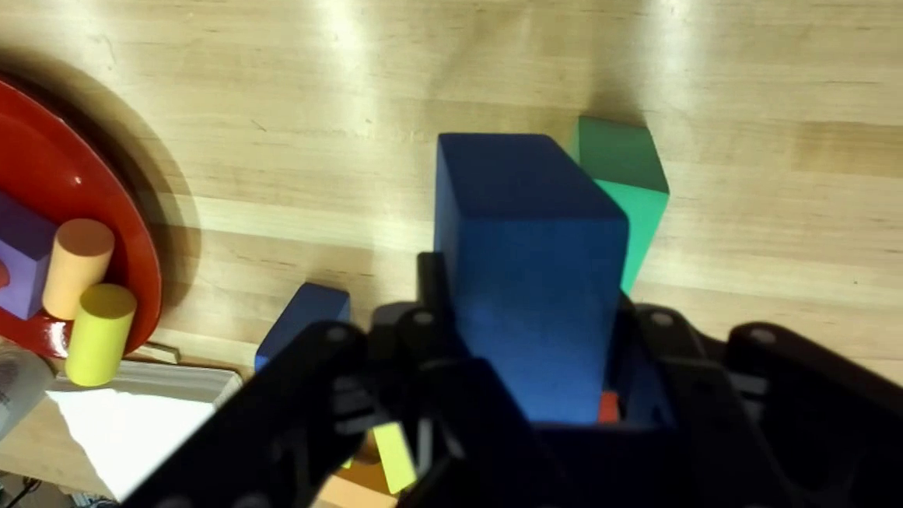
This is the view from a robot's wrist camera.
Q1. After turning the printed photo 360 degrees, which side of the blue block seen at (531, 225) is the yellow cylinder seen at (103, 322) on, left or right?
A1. left

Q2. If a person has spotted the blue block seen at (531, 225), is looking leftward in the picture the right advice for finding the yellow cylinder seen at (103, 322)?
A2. yes

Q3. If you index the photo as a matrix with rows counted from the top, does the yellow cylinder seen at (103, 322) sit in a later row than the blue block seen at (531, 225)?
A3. yes

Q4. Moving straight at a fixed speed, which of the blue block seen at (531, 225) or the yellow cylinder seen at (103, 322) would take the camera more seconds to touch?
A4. the yellow cylinder

